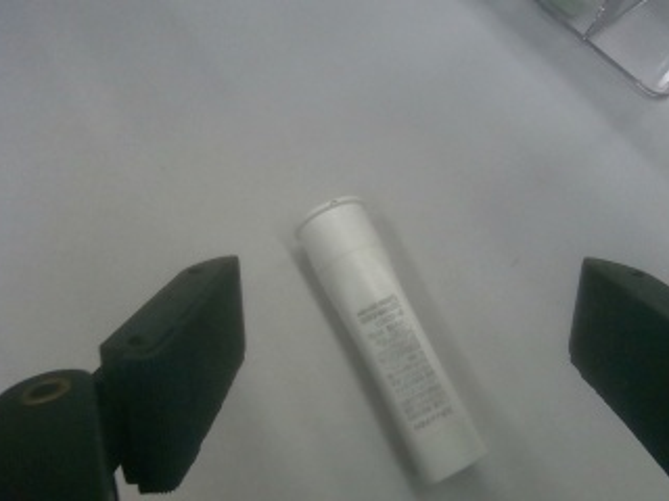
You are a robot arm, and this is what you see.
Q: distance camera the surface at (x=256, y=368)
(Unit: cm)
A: 15.5 cm.
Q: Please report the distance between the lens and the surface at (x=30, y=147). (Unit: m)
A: The surface at (x=30, y=147) sits about 0.191 m away.
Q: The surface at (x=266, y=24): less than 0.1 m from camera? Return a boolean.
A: false
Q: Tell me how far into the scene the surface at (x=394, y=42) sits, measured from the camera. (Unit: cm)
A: About 20.0 cm.
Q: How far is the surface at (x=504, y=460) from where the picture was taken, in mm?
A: The camera is 140 mm from the surface at (x=504, y=460).
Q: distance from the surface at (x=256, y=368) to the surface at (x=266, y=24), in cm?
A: I'd say 15.2 cm.
